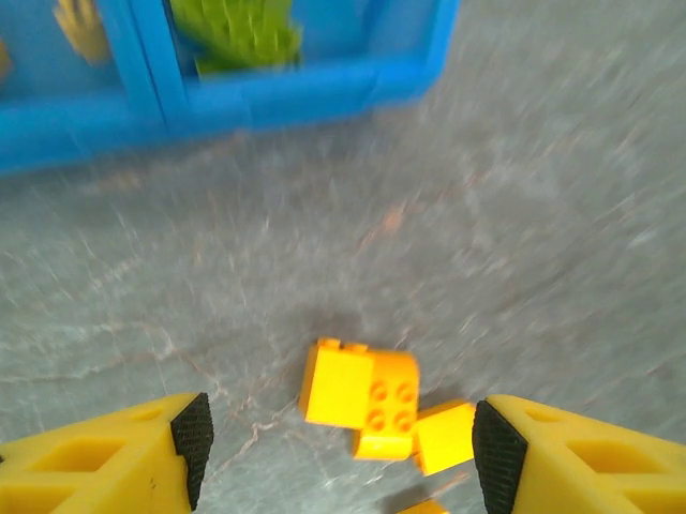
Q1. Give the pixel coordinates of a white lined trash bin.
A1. White lined trash bin not visible.

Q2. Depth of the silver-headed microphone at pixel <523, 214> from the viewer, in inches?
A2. Not in this picture.

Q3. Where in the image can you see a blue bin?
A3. <312, 90>

